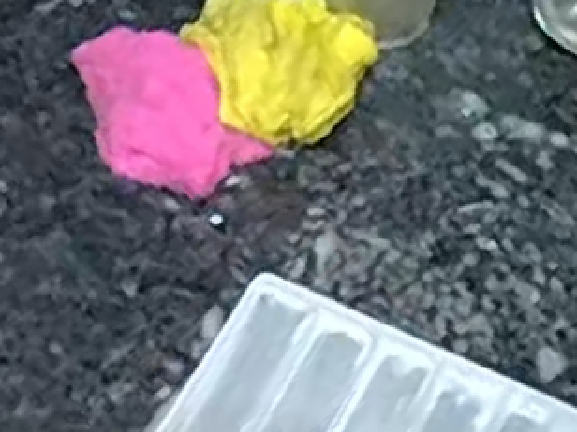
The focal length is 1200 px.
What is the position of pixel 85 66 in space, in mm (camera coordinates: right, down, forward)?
(-112, -83, 674)

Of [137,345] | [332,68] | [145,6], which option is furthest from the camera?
[145,6]

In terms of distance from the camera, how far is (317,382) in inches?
21.26

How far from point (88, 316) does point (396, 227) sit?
160mm

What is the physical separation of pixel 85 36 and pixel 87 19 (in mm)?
14

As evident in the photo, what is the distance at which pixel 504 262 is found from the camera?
0.60 m

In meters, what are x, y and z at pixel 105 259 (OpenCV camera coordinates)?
(-0.091, 0.022, 0.608)

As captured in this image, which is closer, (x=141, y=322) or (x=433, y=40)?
(x=141, y=322)

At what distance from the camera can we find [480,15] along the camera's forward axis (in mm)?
706

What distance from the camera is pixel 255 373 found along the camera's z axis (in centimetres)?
54.2

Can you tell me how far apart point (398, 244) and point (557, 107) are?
13.1 centimetres

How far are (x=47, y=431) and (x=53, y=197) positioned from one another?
0.441ft

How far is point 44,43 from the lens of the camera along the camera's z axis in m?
0.70

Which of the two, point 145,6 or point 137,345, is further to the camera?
point 145,6

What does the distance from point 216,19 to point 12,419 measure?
24.1 centimetres

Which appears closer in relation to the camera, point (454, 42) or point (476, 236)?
point (476, 236)

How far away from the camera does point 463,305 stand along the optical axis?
0.58 meters

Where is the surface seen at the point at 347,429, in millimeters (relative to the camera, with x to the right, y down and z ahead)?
(26, 94, 525)

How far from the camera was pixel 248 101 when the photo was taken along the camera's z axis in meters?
0.63

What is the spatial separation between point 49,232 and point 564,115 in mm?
285

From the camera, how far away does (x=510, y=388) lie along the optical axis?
1.736 feet

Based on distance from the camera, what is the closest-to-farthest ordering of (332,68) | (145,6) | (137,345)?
1. (137,345)
2. (332,68)
3. (145,6)

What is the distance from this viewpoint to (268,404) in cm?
53.3
